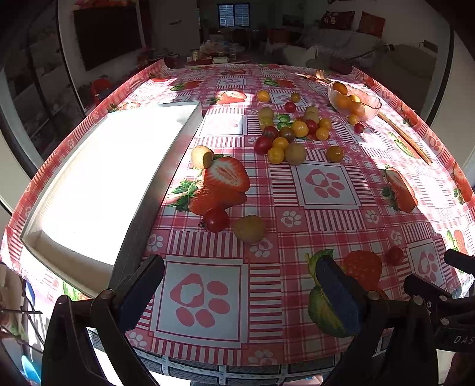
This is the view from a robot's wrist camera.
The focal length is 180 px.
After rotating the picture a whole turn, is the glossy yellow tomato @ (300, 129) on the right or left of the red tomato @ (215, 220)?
right
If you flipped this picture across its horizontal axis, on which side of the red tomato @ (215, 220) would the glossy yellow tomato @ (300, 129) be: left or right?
right
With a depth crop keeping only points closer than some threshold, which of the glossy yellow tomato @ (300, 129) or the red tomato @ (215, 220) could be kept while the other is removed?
the red tomato
